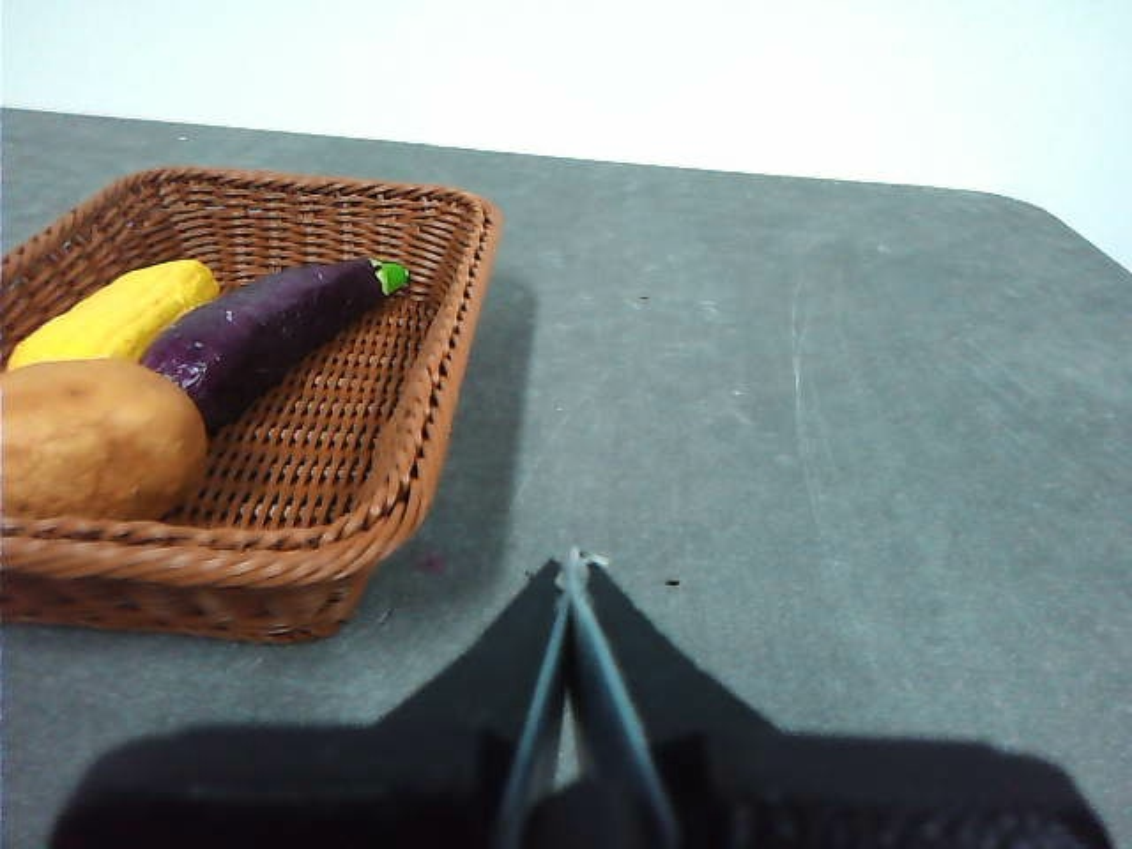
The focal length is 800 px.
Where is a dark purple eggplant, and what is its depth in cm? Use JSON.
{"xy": [230, 349], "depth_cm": 31.1}
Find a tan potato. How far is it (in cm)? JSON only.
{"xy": [103, 441], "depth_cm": 24.1}
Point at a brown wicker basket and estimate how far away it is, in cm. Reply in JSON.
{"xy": [321, 481], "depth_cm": 30.8}
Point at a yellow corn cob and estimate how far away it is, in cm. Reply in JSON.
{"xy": [115, 322], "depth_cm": 31.1}
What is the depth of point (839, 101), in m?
0.680
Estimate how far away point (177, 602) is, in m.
0.227
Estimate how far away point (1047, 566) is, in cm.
32.2
